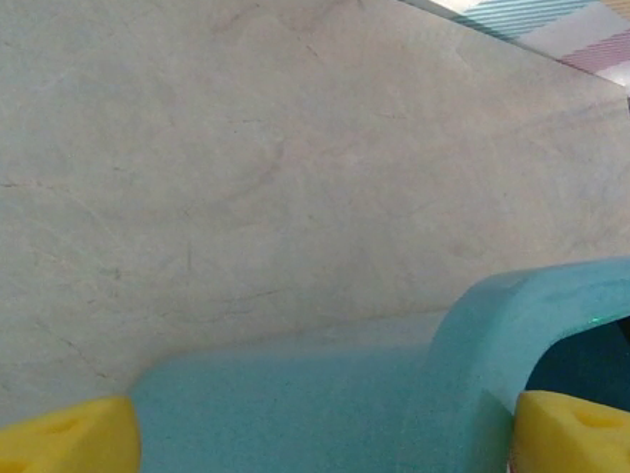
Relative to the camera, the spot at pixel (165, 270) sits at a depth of 0.25 m.
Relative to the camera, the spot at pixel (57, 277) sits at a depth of 0.22 m.
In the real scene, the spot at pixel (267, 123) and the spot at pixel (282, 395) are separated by 0.17 m, point to point.
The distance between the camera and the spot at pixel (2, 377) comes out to 0.21 m.
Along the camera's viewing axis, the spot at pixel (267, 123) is 0.30 m out.
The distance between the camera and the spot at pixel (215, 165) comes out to 0.28 m.
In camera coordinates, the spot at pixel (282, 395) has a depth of 0.17 m.
